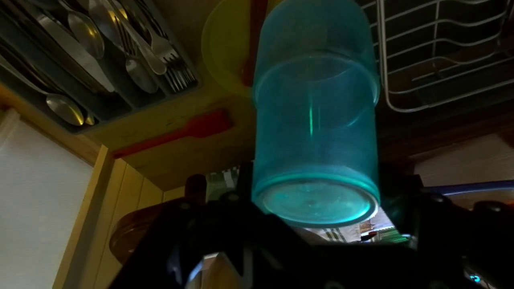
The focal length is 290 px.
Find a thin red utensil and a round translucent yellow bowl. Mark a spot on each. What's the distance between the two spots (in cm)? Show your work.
Thin red utensil: at (209, 123), depth ≈ 56.2 cm
Round translucent yellow bowl: at (225, 33), depth ≈ 42.6 cm
Gap across the image ≈ 12.9 cm
Depth gap = 56.2 - 42.6 = 13.6 cm
Distance = √(gap across the image² + depth gap²) = √(12.9² + 13.6²) = 18.7 cm
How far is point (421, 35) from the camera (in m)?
0.407
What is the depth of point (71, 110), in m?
0.469
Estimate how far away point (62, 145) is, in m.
1.786
